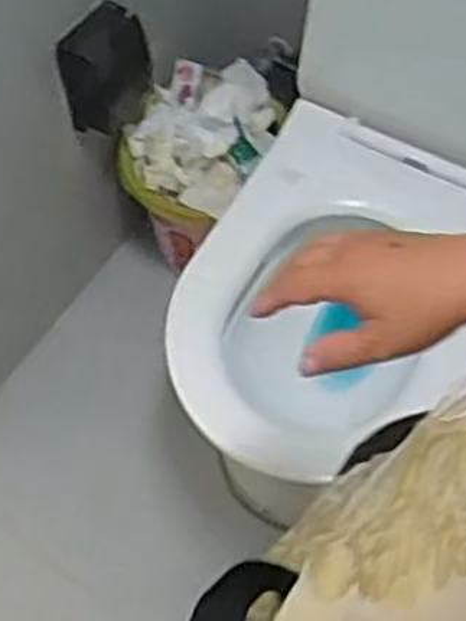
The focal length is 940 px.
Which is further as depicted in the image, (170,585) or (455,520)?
(170,585)

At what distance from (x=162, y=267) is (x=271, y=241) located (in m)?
0.399

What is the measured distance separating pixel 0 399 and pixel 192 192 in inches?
17.68

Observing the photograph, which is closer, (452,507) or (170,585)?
(452,507)

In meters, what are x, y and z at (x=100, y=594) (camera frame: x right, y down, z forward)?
(-0.202, 0.431, 1.513)

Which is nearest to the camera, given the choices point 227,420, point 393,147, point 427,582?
point 427,582

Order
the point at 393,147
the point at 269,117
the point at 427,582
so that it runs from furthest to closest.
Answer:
the point at 269,117 → the point at 393,147 → the point at 427,582

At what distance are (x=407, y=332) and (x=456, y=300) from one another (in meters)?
0.032

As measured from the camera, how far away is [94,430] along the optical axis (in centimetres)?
154.6

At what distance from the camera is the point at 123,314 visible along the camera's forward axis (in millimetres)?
1565

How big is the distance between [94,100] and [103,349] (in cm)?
42.8

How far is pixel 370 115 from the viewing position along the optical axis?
1223 mm

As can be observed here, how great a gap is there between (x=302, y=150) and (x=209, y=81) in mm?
363

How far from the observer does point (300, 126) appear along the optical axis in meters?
1.216

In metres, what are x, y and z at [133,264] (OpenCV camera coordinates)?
(-0.163, -0.079, 1.561)

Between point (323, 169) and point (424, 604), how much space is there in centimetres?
95.5

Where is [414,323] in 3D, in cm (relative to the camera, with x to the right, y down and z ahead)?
(10.0, 0.6, 51.5)

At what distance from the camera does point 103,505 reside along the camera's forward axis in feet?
5.011

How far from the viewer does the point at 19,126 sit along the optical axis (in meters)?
1.326

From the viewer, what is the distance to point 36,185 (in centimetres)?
140.7

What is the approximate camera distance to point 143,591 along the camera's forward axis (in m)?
1.519

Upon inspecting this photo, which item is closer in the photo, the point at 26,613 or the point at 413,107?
the point at 413,107

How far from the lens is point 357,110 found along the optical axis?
1.219m
